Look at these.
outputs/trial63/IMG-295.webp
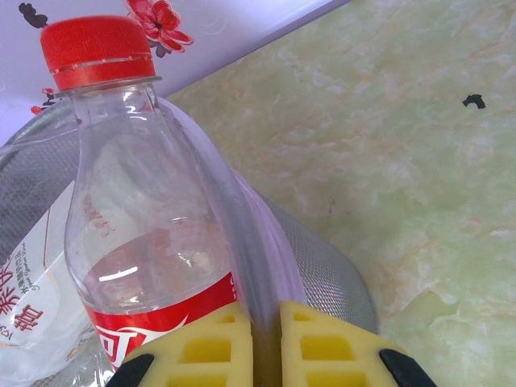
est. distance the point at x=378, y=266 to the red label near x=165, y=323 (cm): 28.4
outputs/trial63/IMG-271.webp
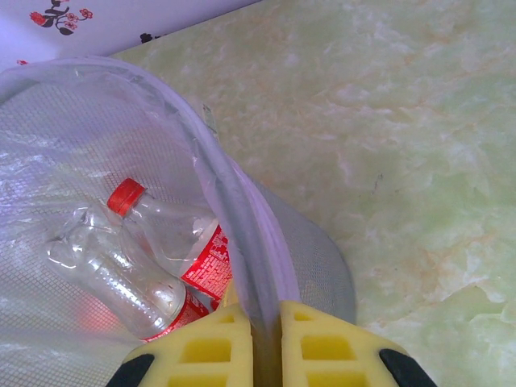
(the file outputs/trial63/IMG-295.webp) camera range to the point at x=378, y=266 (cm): 33.1
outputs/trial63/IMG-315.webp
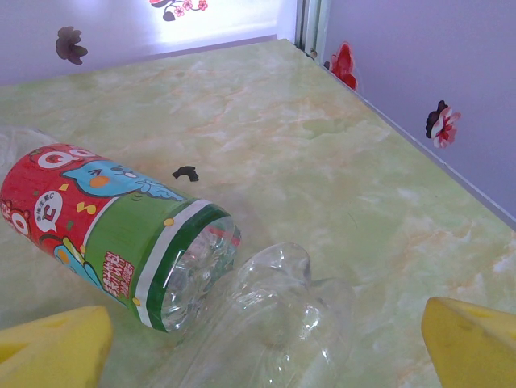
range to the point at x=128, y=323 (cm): 16.5
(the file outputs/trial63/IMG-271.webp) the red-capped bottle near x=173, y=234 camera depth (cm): 27.1
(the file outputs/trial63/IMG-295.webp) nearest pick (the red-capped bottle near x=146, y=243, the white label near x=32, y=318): red-capped bottle
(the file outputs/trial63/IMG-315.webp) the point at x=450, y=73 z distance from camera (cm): 29.4
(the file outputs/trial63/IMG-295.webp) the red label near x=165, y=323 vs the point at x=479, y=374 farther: point at x=479, y=374
